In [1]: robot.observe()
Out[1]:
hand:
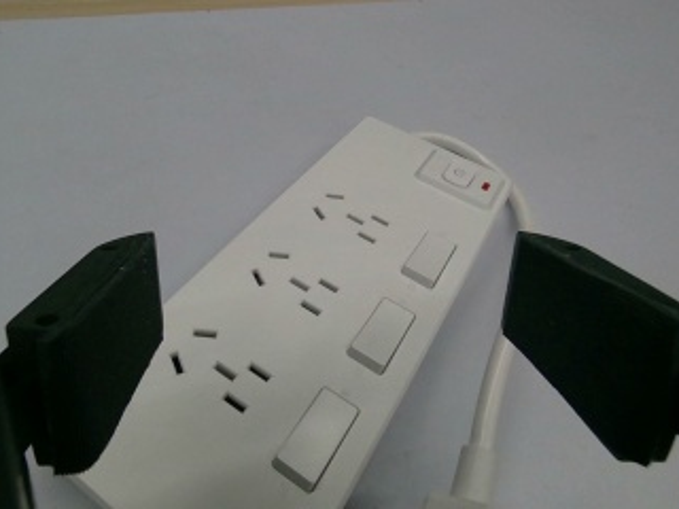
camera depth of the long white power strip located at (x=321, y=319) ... 0.167 m
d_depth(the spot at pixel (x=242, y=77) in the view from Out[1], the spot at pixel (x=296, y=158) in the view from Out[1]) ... 0.045 m
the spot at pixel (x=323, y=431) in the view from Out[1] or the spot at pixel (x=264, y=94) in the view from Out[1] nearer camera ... the spot at pixel (x=323, y=431) in the view from Out[1]
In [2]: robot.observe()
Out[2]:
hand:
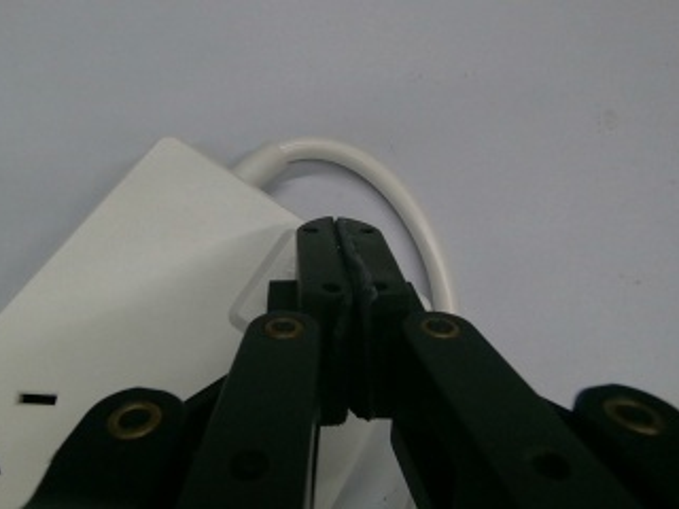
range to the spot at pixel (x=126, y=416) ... 0.058 m
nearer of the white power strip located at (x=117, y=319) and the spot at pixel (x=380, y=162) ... the white power strip located at (x=117, y=319)
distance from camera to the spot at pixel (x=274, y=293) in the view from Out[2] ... 0.096 m
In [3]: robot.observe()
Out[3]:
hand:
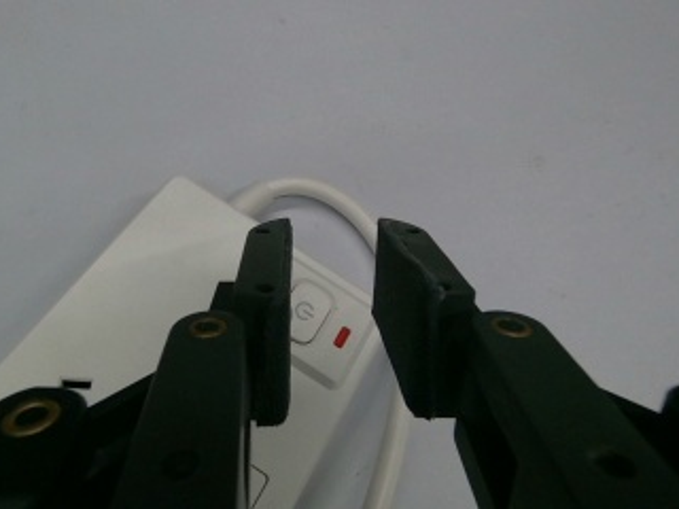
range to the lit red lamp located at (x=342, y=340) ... 0.138 m
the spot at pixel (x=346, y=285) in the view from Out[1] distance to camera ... 0.178 m
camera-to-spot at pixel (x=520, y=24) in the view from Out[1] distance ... 0.427 m
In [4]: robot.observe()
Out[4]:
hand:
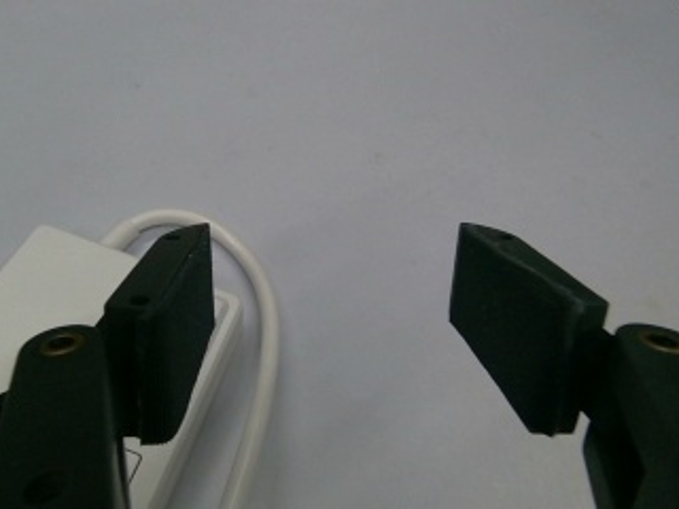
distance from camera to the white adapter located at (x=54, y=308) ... 0.151 m
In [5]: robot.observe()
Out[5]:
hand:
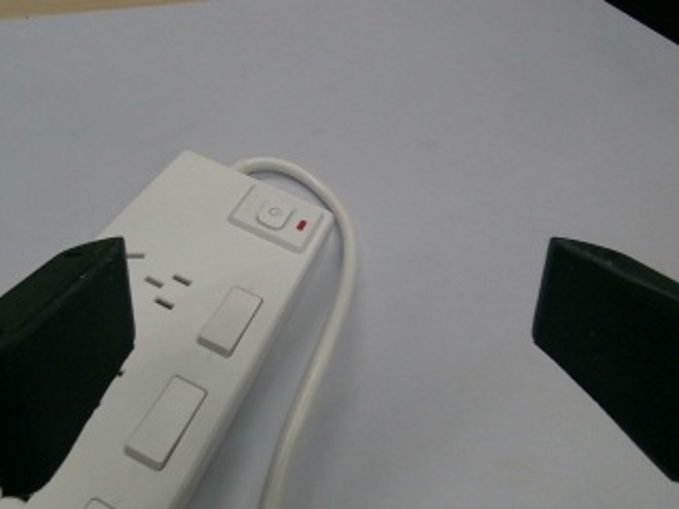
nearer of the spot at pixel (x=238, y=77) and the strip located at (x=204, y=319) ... the strip located at (x=204, y=319)
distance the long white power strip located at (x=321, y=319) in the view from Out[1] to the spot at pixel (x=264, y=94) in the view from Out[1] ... 0.186 m
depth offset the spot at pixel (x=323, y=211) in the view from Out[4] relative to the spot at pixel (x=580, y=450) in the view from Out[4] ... 0.037 m
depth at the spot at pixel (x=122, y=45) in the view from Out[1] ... 0.310 m
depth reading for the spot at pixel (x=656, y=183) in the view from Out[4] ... 0.291 m
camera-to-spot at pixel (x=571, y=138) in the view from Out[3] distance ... 0.235 m
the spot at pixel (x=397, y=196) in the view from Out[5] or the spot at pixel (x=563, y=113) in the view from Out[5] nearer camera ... the spot at pixel (x=397, y=196) in the view from Out[5]
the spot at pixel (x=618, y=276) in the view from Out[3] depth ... 0.208 m
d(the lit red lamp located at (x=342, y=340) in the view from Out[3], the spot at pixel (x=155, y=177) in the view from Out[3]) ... 0.097 m
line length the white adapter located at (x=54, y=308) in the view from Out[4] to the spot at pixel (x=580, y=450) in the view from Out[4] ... 0.206 m
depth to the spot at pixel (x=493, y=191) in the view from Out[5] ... 0.298 m
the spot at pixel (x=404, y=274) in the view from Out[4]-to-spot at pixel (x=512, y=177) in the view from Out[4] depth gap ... 0.051 m
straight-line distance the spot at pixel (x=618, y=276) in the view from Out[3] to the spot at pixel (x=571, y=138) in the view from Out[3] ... 0.072 m
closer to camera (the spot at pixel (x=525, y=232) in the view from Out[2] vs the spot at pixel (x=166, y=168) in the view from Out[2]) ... the spot at pixel (x=166, y=168) in the view from Out[2]
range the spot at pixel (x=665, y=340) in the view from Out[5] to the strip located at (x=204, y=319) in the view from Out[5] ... 0.145 m
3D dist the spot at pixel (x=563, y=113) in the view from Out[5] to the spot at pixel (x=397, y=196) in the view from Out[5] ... 0.191 m
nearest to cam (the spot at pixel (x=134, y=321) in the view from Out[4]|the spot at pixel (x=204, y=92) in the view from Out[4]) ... the spot at pixel (x=134, y=321) in the view from Out[4]
